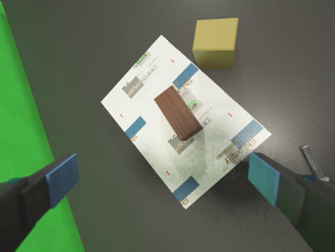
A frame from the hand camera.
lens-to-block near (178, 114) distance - 8.9 in
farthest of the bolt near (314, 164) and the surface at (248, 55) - the surface at (248, 55)
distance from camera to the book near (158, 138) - 10.2 in
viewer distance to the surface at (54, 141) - 14.0 in
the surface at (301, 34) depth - 9.4 in
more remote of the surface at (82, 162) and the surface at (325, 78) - the surface at (82, 162)
